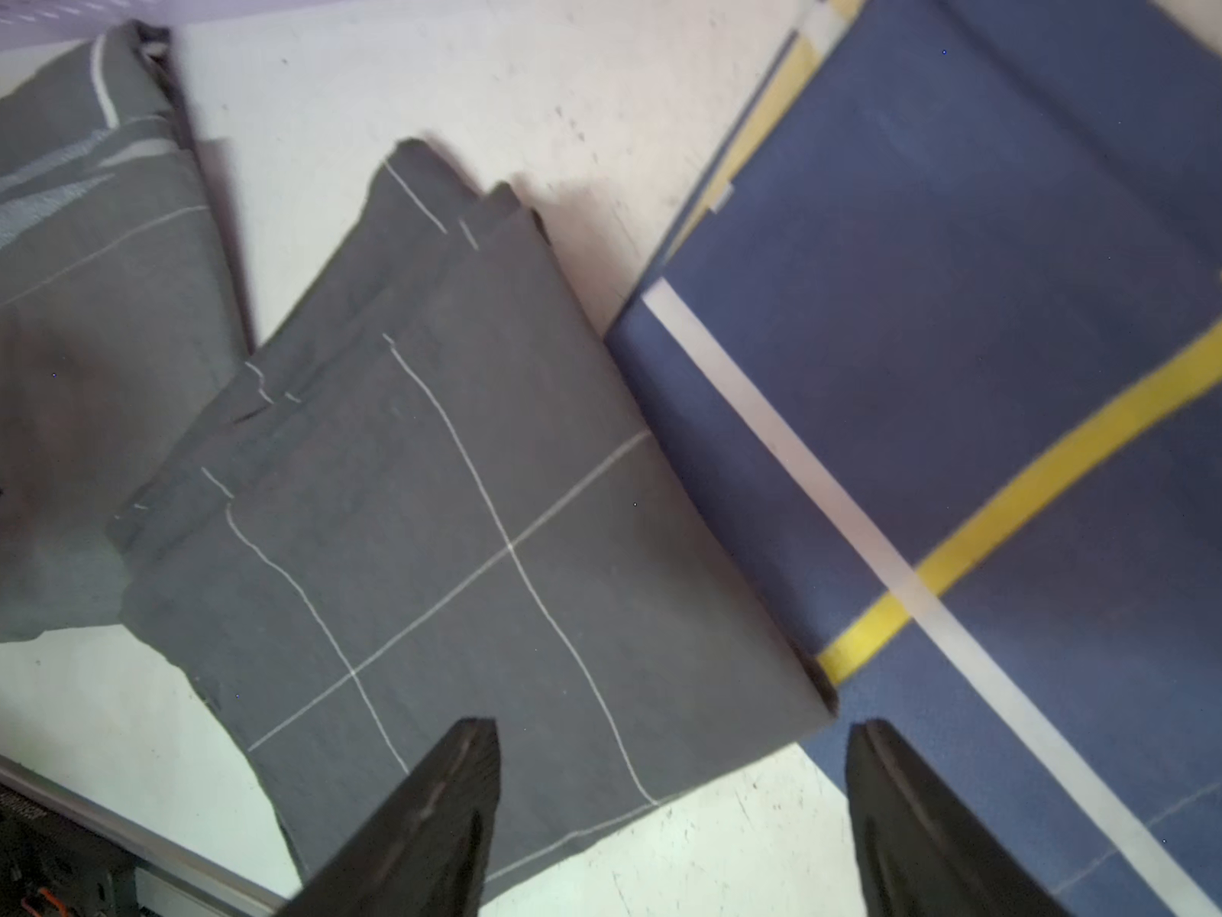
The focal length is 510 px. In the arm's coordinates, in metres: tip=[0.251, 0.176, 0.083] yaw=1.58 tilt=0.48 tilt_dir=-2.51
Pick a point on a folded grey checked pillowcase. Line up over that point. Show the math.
Folded grey checked pillowcase: at (465, 555)
Spot straight below the gripper: (752, 621)
Offset right in the picture ≈ -0.102 m
Offset up in the picture ≈ 0.010 m
Picture right, in the arm's axes = (cos(yaw), sin(yaw)) = (cos(1.58), sin(1.58)) = (-0.009, 1.000)
Picture up, in the arm's axes = (-sin(yaw), cos(yaw)) = (-1.000, -0.009)
Move = offset right * picture right + offset up * picture up = -0.102 * (-0.009, 1.000) + 0.010 * (-1.000, -0.009) = (-0.009, -0.102) m
New position = tip + move = (0.251, 0.176) + (-0.009, -0.102) = (0.242, 0.074) m
Distance to move = sqrt((-0.009)^2 + (-0.102)^2) = 0.102 m
Lined up already (within 0.02 m)? 0.102 >= 0.02, so no
